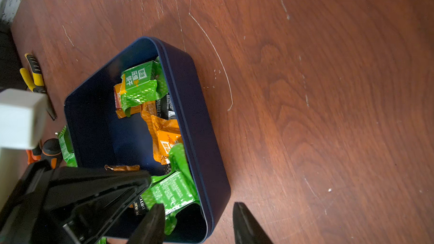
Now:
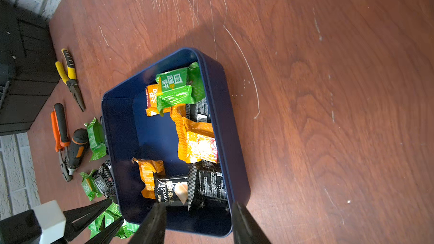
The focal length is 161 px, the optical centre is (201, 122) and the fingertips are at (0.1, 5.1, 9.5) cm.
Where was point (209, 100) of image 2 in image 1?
[172, 93]
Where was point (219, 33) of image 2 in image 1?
[185, 22]
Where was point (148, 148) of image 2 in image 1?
[123, 153]
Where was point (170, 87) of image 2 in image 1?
[134, 84]
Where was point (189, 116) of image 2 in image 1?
[160, 114]
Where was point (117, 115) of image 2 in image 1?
[84, 120]
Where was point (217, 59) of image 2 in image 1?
[185, 50]
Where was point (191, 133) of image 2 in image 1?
[162, 132]
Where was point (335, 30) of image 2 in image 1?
[302, 7]
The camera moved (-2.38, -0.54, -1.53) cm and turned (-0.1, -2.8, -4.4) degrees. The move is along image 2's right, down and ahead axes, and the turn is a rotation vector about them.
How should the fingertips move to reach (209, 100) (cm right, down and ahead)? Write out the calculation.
In image 1: (172, 93)
Lens distortion: small
Corrected for the turn = (172, 93) rotated by (0.1, 2.8, 4.4) degrees = (182, 91)
Disparity in x = 182 − 209 = -27 px
Pixels from centre = 182 − 201 = -19 px
Depth = (focal length × move right − pixels from centre × move ahead) ÷ disparity = (161 × (-2.38) − (-19) × (-1.53)) ÷ (-27) = (-383.18 − 29.07) ÷ (-27) = -412.25 ÷ (-27) = 15.3 cm
Right of the camera = (x − centre x) × depth ÷ focal length = (209 − 201) × 15.3 ÷ 161 = 0.8 cm
Down from the camera = (y − centre y) × depth ÷ focal length = (100 − 122) × 15.3 ÷ 161 = -2.1 cm
Offset = (right, down, depth) − fingertips = (0.8, -2.1, 15.3) − (0.1, 5.1, 9.5) = (0.7, -7.2, 5.8) cm
Between the fingers? no
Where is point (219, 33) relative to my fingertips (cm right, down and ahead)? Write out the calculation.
In image 1: (185, 22)
Lens distortion: small
Corrected for the turn = (185, 22) rotated by (0.1, 2.8, 4.4) degrees = (201, 21)
Disparity in x = 201 − 219 = -18 px
Pixels from centre = 201 − 201 = 0 px
Depth = (focal length × move right − pixels from centre × move ahead) ÷ disparity = (161 × (-2.38) − 0 × (-1.53)) ÷ (-18) = (-383.18 − 0) ÷ (-18) = -383.18 ÷ (-18) = 21.3 cm
Right of the camera ≈ 2.5 cm
Down from the camera ≈ -11.1 cm
Offset = (right, down, depth) − fingertips = (2.5, -11.1, 21.3) − (0.1, 5.1, 9.5) = (2.4, -16.2, 11.8) cm
Between the fingers? no
